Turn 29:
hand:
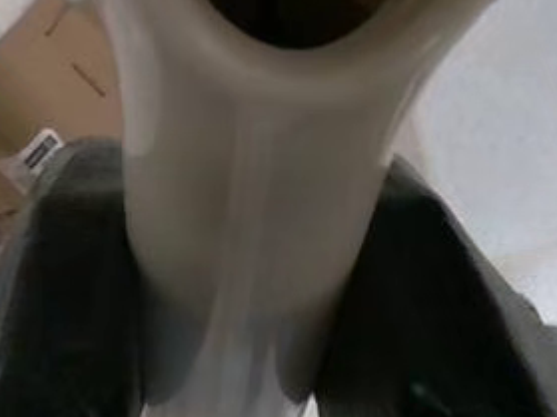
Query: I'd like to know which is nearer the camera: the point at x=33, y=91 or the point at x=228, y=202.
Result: The point at x=228, y=202.
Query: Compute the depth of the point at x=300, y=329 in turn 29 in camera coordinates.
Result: ~76 millimeters.
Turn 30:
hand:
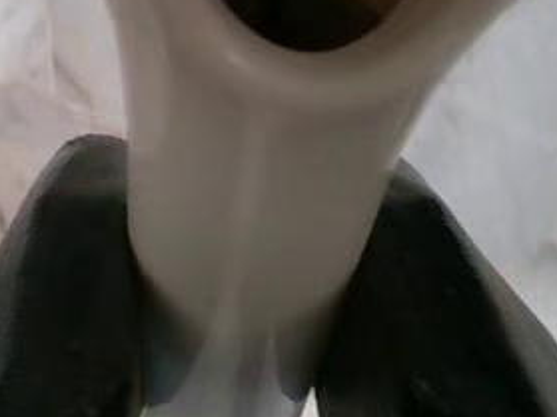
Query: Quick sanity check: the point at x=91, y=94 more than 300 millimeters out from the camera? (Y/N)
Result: Y.
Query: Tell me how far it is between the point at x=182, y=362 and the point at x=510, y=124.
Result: ~652 millimeters.
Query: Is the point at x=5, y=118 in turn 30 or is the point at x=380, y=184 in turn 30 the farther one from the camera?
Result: The point at x=5, y=118 in turn 30.
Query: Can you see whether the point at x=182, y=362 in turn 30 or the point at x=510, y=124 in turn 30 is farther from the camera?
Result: The point at x=510, y=124 in turn 30.
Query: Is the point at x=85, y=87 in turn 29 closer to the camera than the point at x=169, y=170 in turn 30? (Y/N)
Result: N.
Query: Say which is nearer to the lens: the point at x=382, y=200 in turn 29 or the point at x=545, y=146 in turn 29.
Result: The point at x=382, y=200 in turn 29.
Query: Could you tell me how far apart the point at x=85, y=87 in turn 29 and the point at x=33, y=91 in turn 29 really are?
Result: ~43 millimeters.
